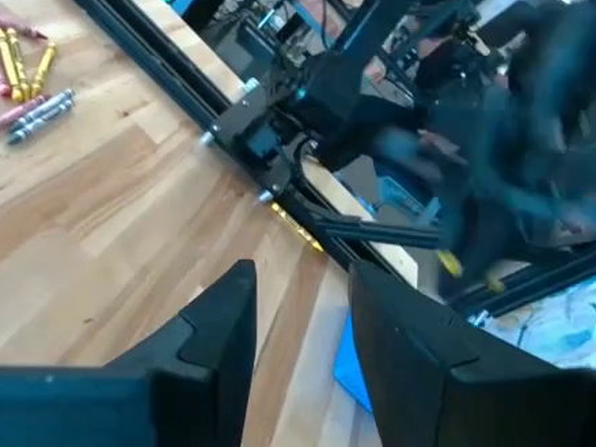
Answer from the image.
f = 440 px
Operator: Suppose I mirror this picture across its vertical axis. Would the red paper-wrapped crayon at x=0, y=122 then appear on the right or left?
(A) left
(B) right
Robot: B
Operator: If the left side of the image is trimmed away right up to the gripper, is the red paper-wrapped crayon removed?
(A) yes
(B) no
Robot: A
